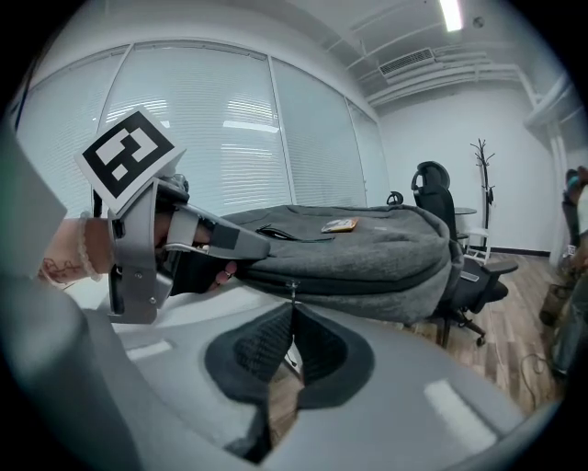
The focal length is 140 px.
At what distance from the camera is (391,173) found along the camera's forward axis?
2138mm

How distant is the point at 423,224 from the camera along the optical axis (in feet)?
0.545

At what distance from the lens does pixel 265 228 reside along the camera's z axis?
279 millimetres

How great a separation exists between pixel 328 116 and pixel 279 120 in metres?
0.669

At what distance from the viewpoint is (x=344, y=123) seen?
1.307m

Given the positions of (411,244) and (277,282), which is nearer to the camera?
(411,244)

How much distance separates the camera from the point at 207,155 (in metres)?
0.587

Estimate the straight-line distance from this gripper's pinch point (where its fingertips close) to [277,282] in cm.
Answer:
2.3

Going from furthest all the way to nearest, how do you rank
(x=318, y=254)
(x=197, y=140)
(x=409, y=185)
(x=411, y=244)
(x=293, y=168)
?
(x=409, y=185) > (x=293, y=168) > (x=197, y=140) > (x=318, y=254) > (x=411, y=244)

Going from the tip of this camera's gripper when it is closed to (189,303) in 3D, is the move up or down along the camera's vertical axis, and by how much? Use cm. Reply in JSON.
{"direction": "down", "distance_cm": 2.1}

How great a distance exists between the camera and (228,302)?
0.407ft

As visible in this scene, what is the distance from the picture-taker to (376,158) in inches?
71.92

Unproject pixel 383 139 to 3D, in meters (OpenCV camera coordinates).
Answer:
(1.678, -1.825, 2.076)

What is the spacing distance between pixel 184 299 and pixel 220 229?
0.104 metres

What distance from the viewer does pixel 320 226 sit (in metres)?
0.308

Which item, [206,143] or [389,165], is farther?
[389,165]

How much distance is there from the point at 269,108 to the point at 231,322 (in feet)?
3.873

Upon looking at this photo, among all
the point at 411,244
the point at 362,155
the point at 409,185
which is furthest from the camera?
the point at 409,185

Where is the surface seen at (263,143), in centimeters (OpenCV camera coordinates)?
(-20.3, -57.0, 76.8)

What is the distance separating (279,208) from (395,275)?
41.1 cm

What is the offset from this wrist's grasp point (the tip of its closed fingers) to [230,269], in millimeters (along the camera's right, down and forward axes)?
(-69, -13, 44)

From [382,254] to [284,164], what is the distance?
3.045 ft

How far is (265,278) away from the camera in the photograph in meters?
0.133

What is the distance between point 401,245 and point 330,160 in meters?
1.282

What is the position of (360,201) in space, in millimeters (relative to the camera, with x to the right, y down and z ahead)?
(748, -391, 1490)

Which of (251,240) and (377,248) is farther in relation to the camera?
(251,240)

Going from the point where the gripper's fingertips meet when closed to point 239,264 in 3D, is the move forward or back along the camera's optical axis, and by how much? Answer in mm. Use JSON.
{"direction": "forward", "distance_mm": 46}
